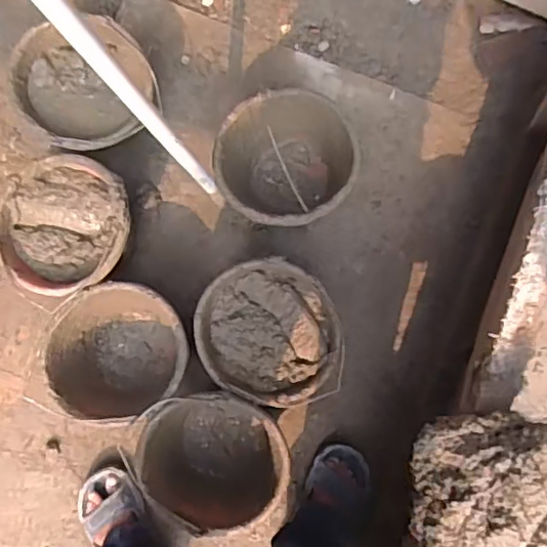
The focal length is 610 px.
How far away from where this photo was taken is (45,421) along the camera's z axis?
47.31 inches

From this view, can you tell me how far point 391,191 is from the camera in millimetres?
1202

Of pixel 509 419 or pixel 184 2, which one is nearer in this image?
pixel 509 419

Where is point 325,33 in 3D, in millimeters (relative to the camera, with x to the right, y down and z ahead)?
(108, -499, 1262)

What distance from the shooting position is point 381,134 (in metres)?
1.22

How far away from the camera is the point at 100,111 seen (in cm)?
113.4

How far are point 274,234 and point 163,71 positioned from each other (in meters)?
0.42

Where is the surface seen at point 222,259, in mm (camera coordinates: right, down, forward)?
(-99, -27, 1193)

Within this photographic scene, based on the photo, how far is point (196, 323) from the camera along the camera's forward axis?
103.0 centimetres

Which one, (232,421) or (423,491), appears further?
(232,421)

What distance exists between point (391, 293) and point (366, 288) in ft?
0.17

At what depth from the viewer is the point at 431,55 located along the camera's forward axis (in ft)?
4.07

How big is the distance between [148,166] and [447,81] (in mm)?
625

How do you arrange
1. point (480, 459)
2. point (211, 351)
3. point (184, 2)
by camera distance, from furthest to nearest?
point (184, 2)
point (211, 351)
point (480, 459)

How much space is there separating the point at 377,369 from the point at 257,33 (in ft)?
2.38

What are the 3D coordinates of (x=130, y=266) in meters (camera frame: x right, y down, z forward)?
(-0.284, -0.013, 1.209)

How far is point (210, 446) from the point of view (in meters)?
1.17

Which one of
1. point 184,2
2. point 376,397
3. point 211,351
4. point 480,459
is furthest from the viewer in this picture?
point 184,2

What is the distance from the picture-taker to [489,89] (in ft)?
3.96

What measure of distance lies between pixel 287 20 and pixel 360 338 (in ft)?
2.19

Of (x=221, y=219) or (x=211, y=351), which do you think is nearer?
(x=211, y=351)

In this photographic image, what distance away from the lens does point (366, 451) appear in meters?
1.14

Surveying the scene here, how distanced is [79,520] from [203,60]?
938mm
